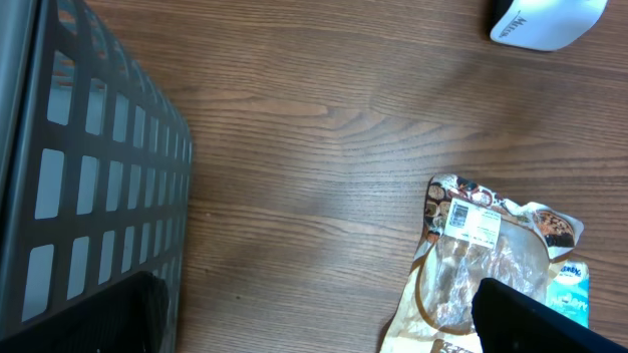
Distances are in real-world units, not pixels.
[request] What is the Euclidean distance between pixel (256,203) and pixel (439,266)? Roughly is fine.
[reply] about 21 cm
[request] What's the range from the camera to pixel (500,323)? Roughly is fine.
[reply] about 8 cm
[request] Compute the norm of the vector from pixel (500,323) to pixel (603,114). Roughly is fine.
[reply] about 42 cm
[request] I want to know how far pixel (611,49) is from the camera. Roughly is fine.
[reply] about 38 cm
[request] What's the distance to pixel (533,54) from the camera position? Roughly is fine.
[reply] about 37 cm
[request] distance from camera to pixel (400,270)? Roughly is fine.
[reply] about 35 cm
